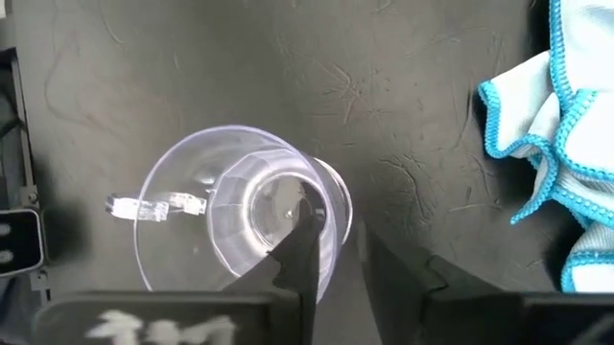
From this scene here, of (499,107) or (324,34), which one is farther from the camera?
(324,34)

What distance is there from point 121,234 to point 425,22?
230 mm

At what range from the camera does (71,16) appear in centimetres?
22.2

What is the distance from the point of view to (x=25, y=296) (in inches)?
9.00

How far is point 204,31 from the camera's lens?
19.7cm

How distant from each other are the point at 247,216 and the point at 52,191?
0.15 meters

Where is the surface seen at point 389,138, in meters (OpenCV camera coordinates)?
(0.044, -0.019, 0.169)

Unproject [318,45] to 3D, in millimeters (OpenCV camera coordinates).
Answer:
(6, -74, 180)

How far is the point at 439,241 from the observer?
0.16m

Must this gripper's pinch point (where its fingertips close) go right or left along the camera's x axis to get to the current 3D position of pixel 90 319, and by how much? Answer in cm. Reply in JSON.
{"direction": "left", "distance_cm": 3.6}

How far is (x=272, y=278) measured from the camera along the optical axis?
62mm

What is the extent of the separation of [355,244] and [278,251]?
105mm

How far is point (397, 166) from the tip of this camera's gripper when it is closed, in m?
0.07

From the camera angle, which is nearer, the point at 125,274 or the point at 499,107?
the point at 499,107

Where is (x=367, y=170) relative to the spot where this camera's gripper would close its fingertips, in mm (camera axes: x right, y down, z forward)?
(22, -20, 63)

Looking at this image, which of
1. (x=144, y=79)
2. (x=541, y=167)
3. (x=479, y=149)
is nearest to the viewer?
(x=541, y=167)

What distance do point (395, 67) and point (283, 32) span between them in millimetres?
70

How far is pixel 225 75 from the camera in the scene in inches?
7.61

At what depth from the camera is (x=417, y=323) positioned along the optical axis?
0.204ft

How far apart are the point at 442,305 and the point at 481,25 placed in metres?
0.16

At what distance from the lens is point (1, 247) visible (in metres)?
0.20

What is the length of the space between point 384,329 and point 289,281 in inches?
1.49

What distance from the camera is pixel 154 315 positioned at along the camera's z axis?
3.5 centimetres

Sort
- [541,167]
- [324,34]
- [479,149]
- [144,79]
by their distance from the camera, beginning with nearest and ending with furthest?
[541,167], [479,149], [324,34], [144,79]

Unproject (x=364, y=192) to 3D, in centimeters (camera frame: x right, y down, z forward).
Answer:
(3.1, 1.1, 17.2)

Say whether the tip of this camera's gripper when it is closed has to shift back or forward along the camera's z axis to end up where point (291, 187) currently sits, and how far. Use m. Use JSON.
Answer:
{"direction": "forward", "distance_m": 0.073}

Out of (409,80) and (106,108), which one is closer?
(409,80)
